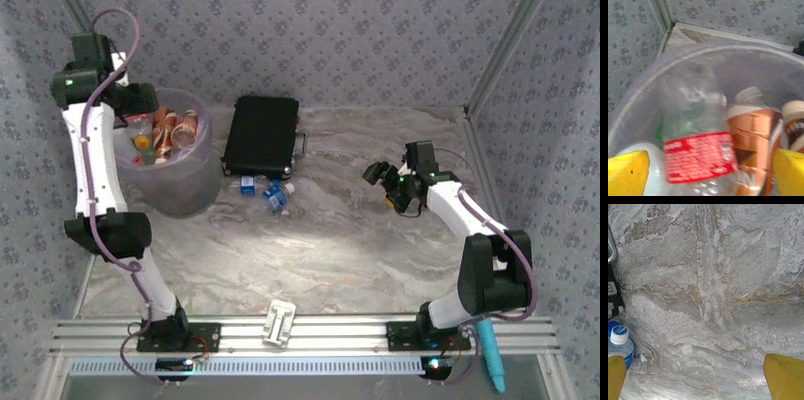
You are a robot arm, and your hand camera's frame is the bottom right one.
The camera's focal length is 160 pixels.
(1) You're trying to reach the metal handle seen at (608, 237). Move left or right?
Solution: Left, judging by the image.
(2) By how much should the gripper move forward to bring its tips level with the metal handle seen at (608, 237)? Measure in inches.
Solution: Roughly 10.0 inches ahead of the tips.
